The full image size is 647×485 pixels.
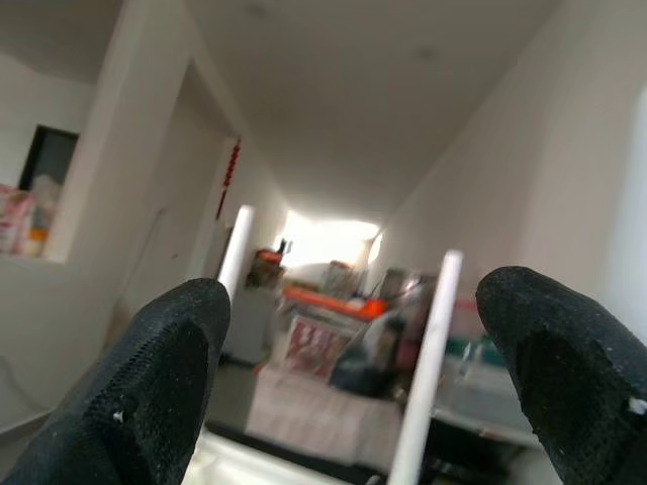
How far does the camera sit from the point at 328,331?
1.292 metres

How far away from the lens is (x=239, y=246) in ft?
2.081

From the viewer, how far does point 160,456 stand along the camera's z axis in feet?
0.218

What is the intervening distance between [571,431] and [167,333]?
0.070m

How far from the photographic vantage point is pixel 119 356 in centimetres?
6.5

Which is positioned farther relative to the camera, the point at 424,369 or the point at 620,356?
the point at 424,369

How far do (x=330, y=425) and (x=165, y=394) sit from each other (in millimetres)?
1268

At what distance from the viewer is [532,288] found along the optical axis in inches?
3.31

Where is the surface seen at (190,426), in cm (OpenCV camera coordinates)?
(-2.4, 3.4, 7.4)

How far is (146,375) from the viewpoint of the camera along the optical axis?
6.4cm

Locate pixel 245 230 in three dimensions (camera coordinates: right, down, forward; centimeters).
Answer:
(-12.3, -1.3, 63.8)

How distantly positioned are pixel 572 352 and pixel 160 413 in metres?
0.068

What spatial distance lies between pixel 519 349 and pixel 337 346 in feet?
4.063

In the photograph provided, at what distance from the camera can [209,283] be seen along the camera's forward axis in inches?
3.68

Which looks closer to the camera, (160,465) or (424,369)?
(160,465)

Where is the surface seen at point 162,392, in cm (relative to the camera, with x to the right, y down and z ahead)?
(-2.6, 2.5, 6.6)

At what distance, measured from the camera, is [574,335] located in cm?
6.8

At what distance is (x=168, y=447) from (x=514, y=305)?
7.1 centimetres

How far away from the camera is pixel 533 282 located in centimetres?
8.6
